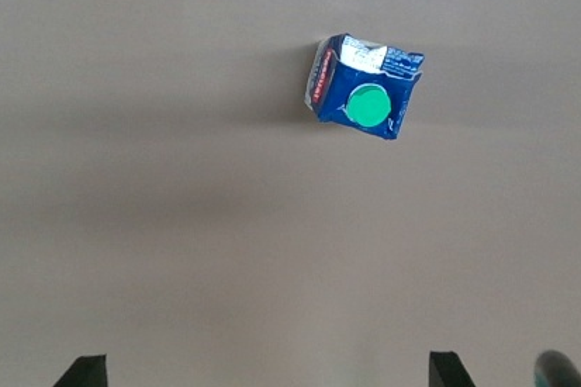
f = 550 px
In the end effector frame, what up/down move lines me up with the green cap, in centimetres? Number only. Count down as positive.

-7.4

What advance is still needed to bring the fingertips level with the green cap, in centimetres? Number only.

26.0

What side-to-side motion aligns the claw with the green cap, in centimetres? Number only. Use signs: + is right.

6.1

